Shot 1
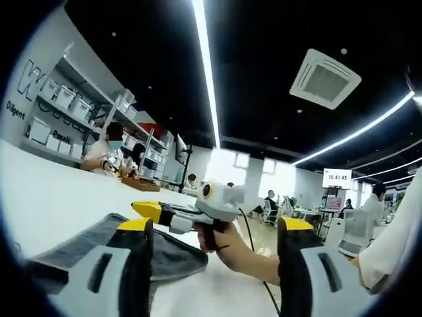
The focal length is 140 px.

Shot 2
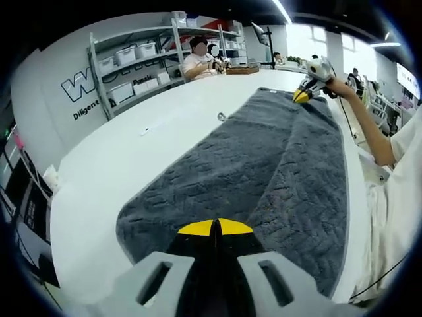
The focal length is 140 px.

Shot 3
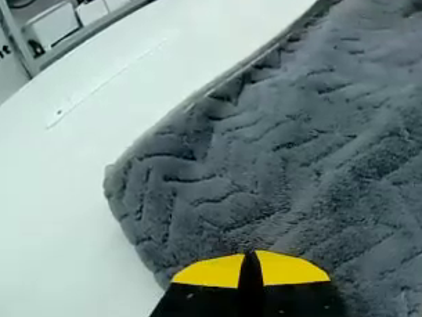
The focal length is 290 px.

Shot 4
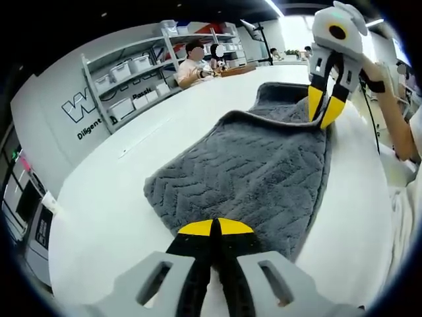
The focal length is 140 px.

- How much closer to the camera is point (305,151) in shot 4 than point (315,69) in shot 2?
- 0.15 m
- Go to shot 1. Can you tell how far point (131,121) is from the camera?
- 2.57 m
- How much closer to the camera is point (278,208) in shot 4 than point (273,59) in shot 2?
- 1.53 m
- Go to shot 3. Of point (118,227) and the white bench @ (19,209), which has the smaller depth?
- point (118,227)
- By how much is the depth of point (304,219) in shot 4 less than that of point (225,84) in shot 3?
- 0.10 m
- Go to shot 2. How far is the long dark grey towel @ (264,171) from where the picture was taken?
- 0.20 m
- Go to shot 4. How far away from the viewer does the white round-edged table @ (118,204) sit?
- 0.19 m
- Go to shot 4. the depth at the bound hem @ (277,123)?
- 0.17 m
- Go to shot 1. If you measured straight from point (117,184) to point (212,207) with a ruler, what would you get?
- 0.93 m
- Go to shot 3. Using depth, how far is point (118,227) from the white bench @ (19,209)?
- 0.15 m
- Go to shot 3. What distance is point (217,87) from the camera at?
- 0.19 m
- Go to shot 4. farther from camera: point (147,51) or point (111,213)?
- point (147,51)
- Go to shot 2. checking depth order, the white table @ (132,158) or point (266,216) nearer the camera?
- point (266,216)
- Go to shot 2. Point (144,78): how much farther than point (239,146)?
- 1.97 m
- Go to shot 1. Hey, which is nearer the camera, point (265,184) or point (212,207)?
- point (212,207)
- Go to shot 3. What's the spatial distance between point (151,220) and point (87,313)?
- 0.07 m
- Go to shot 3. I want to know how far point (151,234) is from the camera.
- 0.14 m
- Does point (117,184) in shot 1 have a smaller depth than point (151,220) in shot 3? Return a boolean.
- false
